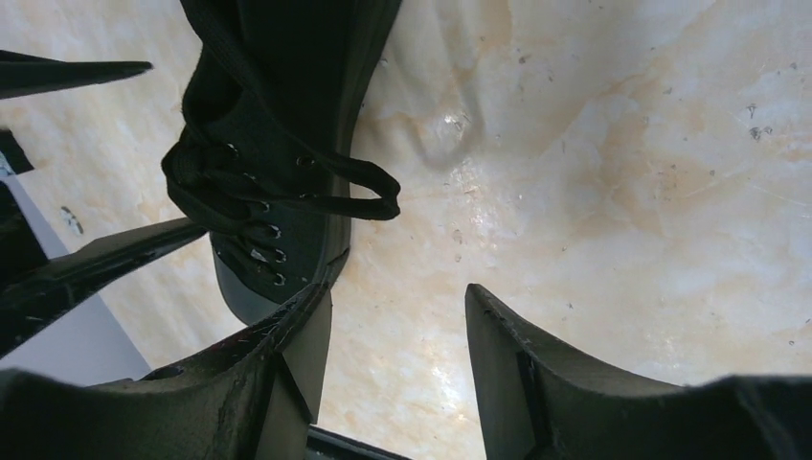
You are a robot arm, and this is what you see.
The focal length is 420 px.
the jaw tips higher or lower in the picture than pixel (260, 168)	Lower.
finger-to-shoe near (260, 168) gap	3.0 inches.
